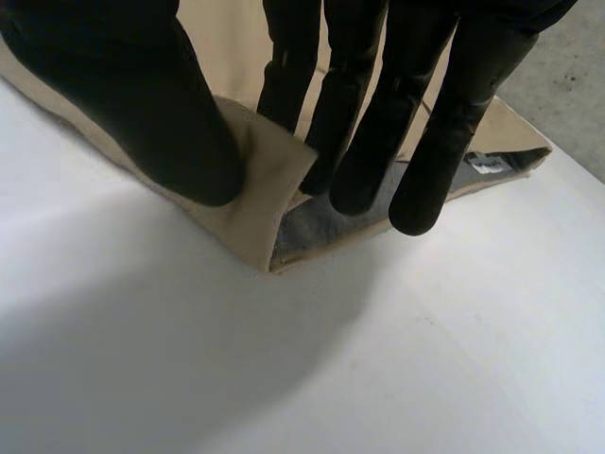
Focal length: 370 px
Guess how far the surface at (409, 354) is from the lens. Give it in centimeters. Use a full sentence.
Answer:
Seen from the camera, the surface at (409, 354) lies at a depth of 14.3 cm.
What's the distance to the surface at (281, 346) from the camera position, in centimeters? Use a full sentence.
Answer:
Along the camera's viewing axis, the surface at (281, 346) is 12.3 cm out.
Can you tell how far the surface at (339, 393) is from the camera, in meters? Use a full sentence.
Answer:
From the lens, the surface at (339, 393) is about 0.121 m away.
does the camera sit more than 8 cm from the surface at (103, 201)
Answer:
Yes.
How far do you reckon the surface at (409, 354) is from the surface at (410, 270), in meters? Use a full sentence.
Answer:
A string stretched from the surface at (409, 354) to the surface at (410, 270) would measure 0.046 m.
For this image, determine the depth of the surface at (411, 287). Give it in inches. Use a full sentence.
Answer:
In this image, the depth of the surface at (411, 287) is roughly 6.7 in.
